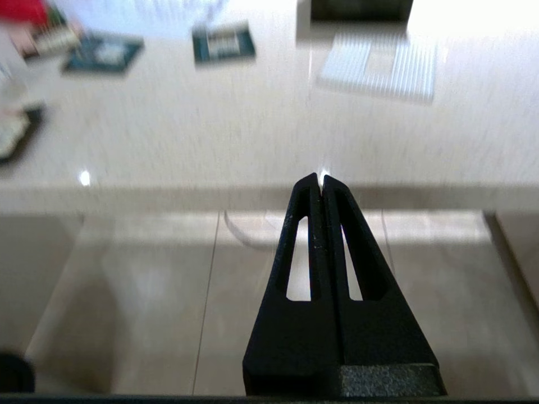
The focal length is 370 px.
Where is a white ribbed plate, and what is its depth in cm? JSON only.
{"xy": [407, 80], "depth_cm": 39.8}
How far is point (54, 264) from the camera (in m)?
1.193
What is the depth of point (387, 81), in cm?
39.8
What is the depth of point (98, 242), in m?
1.280
